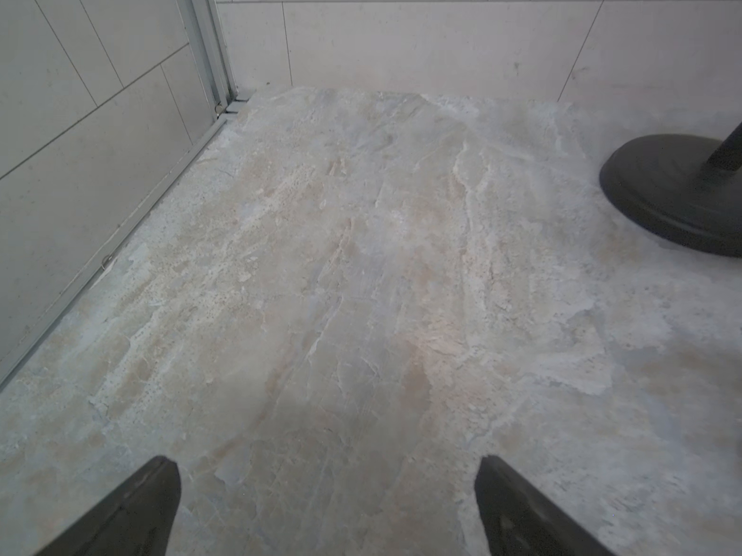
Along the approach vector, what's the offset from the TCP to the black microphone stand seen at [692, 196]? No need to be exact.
15 cm
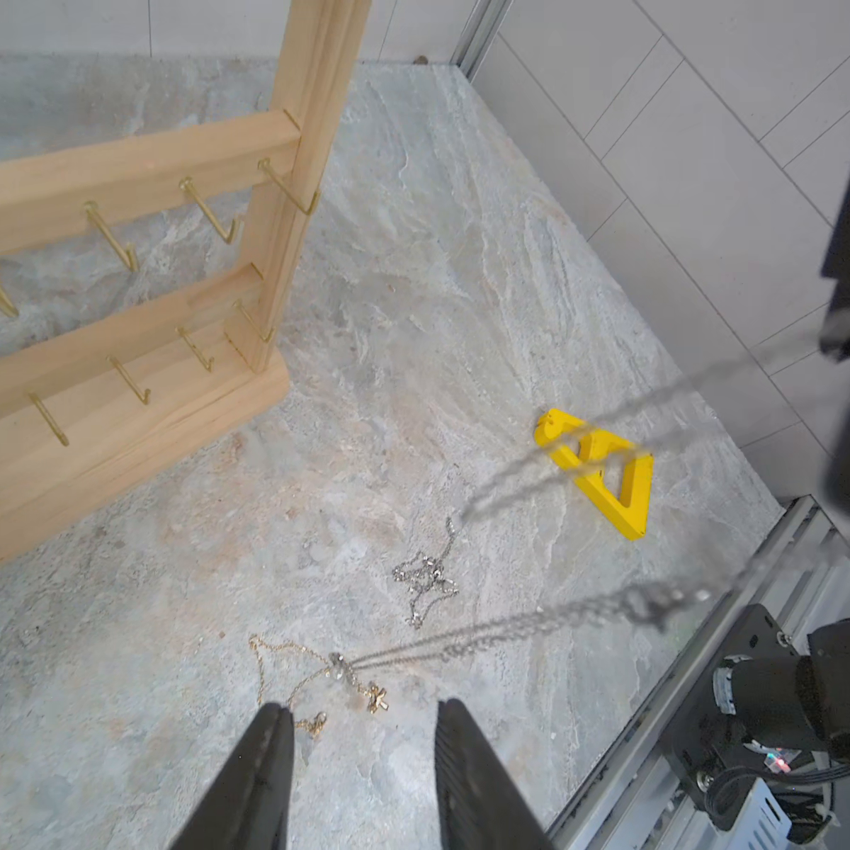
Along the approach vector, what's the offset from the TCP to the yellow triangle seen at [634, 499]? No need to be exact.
31 cm
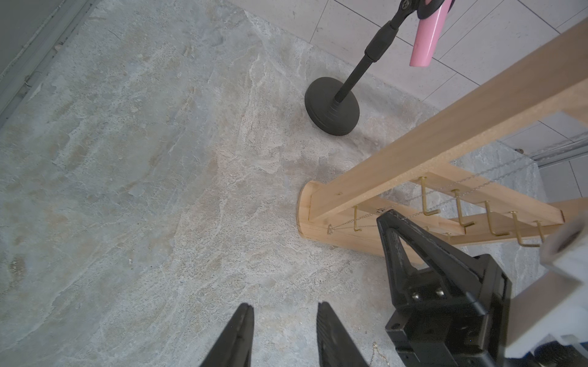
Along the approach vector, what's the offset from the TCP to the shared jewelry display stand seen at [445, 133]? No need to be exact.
10 cm
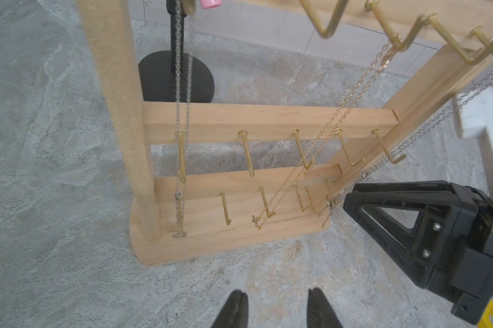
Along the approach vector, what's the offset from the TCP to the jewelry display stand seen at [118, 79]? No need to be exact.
4 cm
